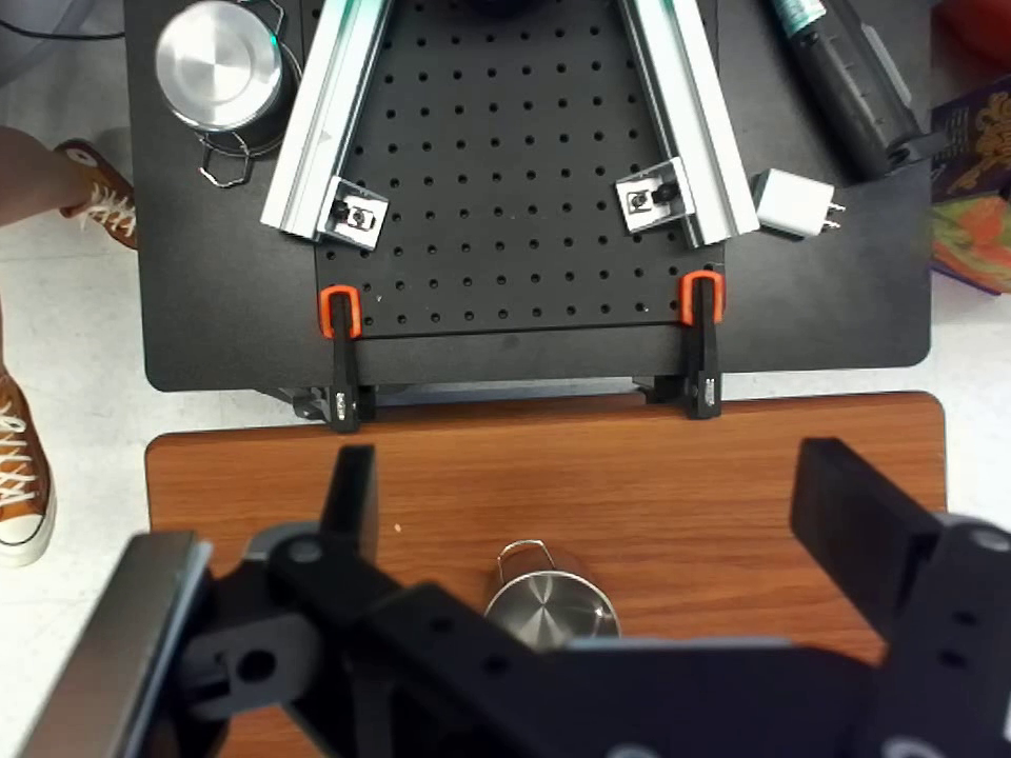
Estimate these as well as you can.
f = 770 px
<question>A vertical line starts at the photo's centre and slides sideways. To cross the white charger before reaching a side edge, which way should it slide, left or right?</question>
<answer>Right.</answer>
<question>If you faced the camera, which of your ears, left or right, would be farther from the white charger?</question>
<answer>Right.</answer>
